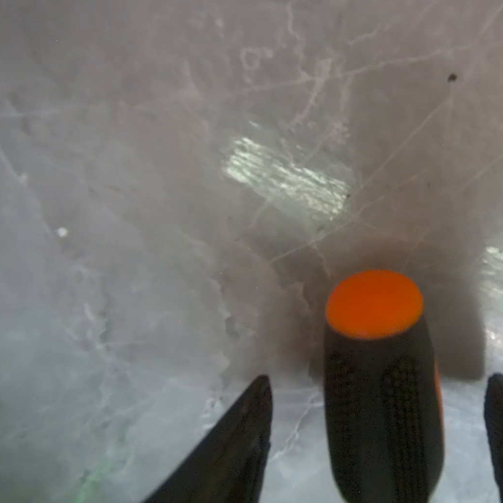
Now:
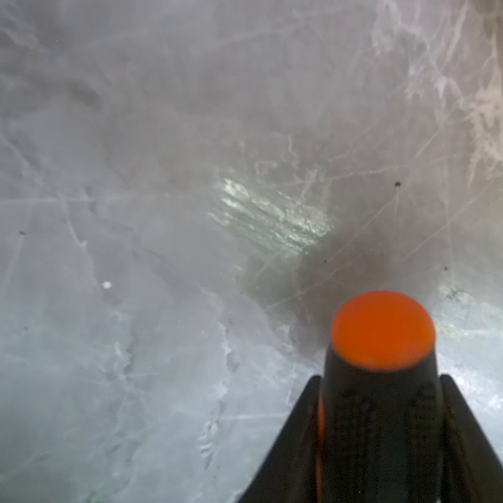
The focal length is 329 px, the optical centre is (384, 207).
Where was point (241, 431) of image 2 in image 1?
hidden
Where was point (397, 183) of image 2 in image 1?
[452, 77]
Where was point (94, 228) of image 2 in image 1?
[34, 156]
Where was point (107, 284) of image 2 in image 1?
[63, 232]
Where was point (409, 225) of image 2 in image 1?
[468, 140]
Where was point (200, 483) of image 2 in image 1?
hidden
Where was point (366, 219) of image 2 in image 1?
[405, 133]
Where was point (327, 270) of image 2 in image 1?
[352, 208]
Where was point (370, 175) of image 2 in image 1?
[411, 65]
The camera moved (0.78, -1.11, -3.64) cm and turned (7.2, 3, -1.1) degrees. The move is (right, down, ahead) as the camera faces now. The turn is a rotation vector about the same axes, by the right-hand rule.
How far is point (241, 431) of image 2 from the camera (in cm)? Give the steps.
Same point in image 1: hidden, so can't triangulate
Estimated depth ~ 13.2 cm
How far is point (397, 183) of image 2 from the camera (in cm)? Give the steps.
Same point in image 1: (452, 77)
Lens distortion: small, but non-square pixels can throw off triangulation
Estimated depth ~ 12.1 cm
